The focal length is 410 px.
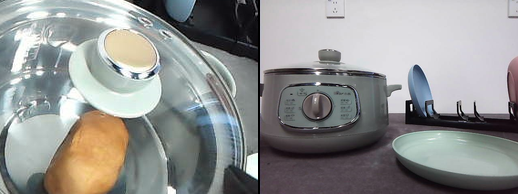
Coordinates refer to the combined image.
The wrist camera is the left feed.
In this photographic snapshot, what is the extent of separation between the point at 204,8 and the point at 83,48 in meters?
0.436

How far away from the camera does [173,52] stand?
388 mm

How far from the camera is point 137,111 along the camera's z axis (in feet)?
0.929

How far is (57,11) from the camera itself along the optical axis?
0.369m

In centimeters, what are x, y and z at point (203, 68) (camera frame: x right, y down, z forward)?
(6.9, -2.7, 39.0)

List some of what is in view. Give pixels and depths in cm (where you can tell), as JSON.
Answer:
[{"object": "potato", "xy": [86, 159], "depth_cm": 32.6}, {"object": "steamer lid", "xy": [85, 107]}]

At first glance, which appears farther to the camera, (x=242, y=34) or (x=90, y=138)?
(x=242, y=34)

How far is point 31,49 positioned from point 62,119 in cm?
8.8

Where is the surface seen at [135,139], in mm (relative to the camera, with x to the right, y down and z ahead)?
(6, 44, 433)

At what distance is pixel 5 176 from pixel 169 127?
0.544 feet

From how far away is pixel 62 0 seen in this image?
1.205ft

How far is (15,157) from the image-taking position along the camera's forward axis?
0.377m

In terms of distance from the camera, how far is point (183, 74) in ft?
1.291

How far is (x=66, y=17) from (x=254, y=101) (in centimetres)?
34.6

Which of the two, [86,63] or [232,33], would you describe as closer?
[86,63]

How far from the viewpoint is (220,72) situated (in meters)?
0.424

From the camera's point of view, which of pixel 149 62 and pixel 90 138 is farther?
pixel 90 138

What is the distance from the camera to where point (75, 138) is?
33.5 cm
